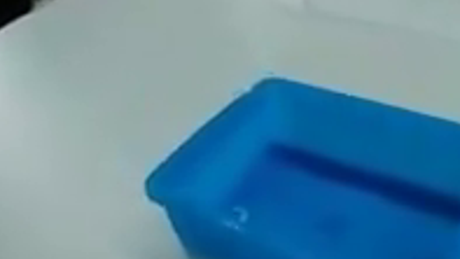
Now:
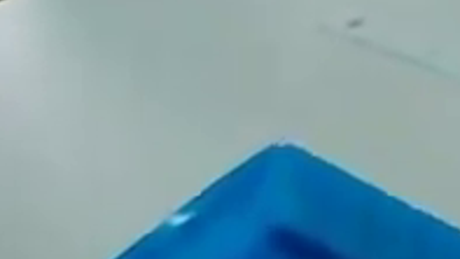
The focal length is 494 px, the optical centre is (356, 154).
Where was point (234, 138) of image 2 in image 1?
[230, 96]
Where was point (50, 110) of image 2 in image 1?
[70, 103]
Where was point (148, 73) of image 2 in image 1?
[148, 63]
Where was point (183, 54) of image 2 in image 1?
[174, 46]
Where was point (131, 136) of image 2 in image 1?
[146, 108]
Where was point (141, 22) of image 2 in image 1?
[131, 28]
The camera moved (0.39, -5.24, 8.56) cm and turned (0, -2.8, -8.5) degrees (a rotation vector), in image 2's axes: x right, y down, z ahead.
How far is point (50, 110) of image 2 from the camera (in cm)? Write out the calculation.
Match in image 1: (70, 103)
Lens distortion: too large to triangulate
Estimated depth ≈ 34.1 cm
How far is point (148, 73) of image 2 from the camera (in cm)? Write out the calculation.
Match in image 1: (148, 63)
Lens distortion: too large to triangulate
Estimated depth ≈ 38.5 cm
